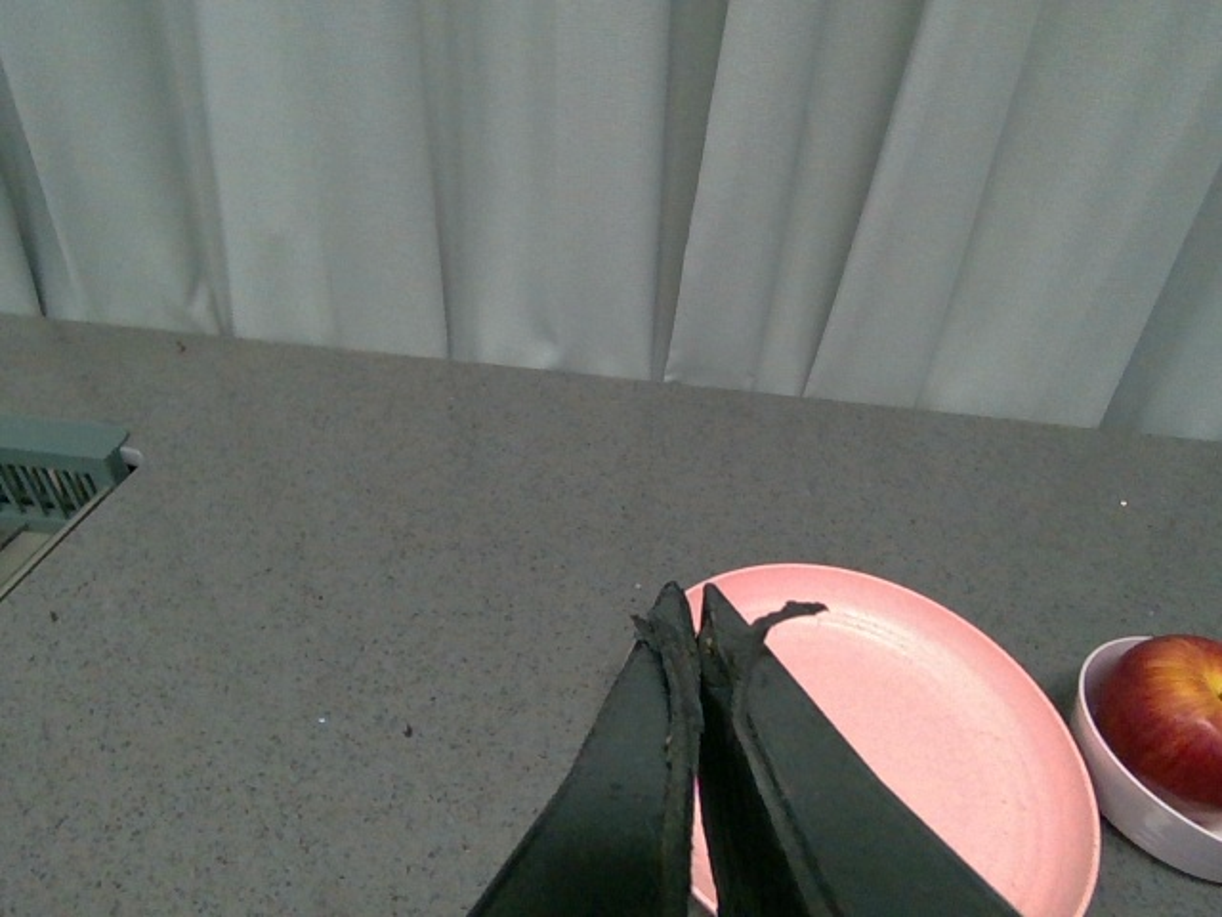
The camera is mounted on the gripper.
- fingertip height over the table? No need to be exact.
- ~268 mm
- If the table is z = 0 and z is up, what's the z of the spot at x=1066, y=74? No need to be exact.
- ~274 mm
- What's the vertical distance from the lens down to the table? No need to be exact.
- ~342 mm
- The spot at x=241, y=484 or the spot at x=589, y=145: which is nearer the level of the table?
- the spot at x=241, y=484
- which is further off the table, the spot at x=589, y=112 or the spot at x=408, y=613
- the spot at x=589, y=112
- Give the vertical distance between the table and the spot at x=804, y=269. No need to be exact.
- ~117 mm
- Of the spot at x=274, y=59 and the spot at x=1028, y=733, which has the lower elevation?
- the spot at x=1028, y=733
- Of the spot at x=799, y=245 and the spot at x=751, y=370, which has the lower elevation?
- the spot at x=751, y=370
